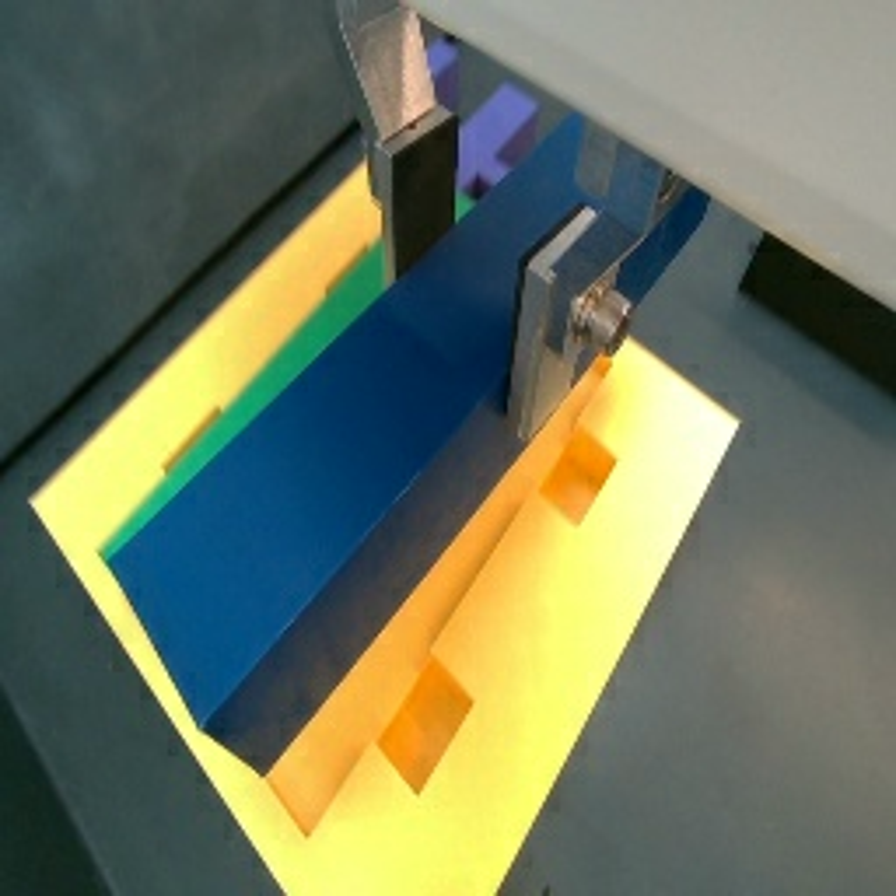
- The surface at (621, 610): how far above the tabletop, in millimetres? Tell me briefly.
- Its height is 54 mm.
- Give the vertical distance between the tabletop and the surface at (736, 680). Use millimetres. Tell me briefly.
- It's 0 mm up.
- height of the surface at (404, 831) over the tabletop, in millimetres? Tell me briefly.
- Its height is 53 mm.
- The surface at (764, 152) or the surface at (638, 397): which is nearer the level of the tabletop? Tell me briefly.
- The surface at (638, 397) is lower.
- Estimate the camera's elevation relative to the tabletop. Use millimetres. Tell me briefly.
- It's 270 mm up.
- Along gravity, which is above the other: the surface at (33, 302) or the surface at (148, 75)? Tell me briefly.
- It's the surface at (148, 75).
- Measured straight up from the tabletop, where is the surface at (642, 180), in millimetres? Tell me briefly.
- Its height is 204 mm.
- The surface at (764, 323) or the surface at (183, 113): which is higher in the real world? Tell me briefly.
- It's the surface at (183, 113).
